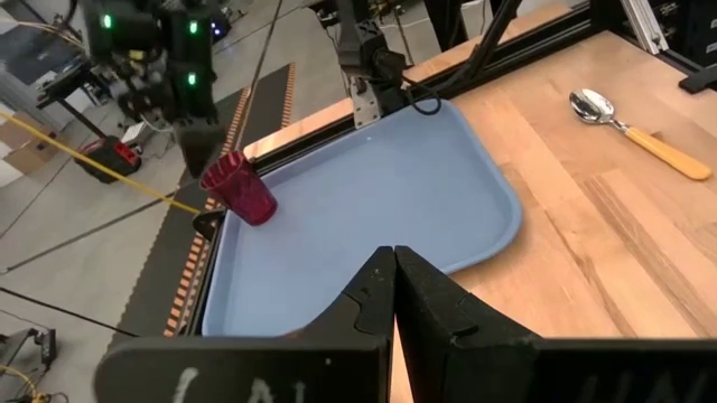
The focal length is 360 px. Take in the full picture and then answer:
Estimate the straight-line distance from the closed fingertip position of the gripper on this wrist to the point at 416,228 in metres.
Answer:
0.38

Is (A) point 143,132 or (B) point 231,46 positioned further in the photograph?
(B) point 231,46

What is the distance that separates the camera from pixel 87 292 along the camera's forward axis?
253.5 centimetres

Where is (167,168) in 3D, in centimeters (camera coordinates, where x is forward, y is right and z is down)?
(343.4, -184.4, -34.2)

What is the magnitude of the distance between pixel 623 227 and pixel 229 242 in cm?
56.4

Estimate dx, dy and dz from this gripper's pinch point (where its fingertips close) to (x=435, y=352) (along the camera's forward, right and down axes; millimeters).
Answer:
(-41, 4, 9)

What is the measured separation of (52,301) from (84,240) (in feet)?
2.15

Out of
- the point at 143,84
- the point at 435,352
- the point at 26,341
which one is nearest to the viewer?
the point at 435,352

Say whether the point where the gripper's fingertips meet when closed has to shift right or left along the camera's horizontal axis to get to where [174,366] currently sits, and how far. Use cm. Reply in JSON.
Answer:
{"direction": "left", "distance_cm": 2.9}

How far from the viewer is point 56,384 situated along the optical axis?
2.01 metres

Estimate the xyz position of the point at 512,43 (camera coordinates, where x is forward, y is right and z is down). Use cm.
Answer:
(64.1, 26.9, -28.7)

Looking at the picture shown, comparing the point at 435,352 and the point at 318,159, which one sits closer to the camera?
the point at 435,352

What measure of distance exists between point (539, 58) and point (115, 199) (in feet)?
12.81

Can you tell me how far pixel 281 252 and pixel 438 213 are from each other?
25.5cm

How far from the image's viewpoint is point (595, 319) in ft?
1.06

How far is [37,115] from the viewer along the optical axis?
424.0 cm

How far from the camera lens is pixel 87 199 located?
12.527ft

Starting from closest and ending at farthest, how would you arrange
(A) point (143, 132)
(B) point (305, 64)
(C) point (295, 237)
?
(C) point (295, 237)
(B) point (305, 64)
(A) point (143, 132)

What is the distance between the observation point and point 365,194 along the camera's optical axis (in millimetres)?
576

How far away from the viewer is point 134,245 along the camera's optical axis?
268.8cm

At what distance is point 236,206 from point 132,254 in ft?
8.21

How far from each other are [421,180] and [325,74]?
2988mm

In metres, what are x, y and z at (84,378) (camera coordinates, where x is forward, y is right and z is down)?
(1.930, -1.489, 0.940)

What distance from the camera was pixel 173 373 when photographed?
36mm

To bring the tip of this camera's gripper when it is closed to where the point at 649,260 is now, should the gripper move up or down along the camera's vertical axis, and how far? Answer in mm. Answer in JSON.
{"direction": "down", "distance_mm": 33}

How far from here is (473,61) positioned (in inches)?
24.31
